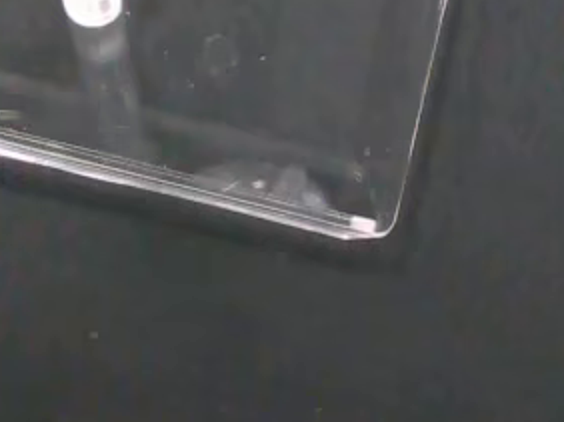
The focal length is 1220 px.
Operator: Could you estimate how far point [19, 53] is from the camera (mm)? Just the number.
Robot: 361
Operator: Find the depth of point [473, 255]. (Unit: mm) Just the number.
Robot: 351
Operator: what is distance of point [57, 349] to the camera
(Unit: mm) Just the number.
Robot: 337
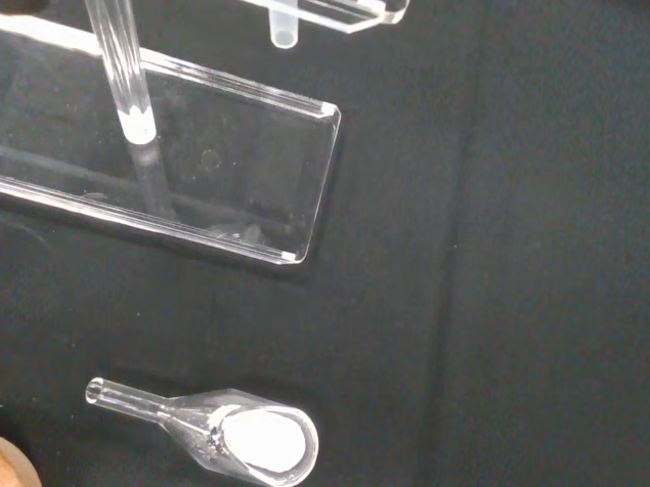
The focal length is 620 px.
Operator: Could you estimate how far point [480, 289] is from the camera (mm)? Just the number.
Robot: 338
Operator: Find the depth of point [240, 364]. (Unit: mm) Just the number.
Robot: 304
Operator: what is distance of point [401, 36] to the camera
(Unit: mm) Just the number.
Robot: 383
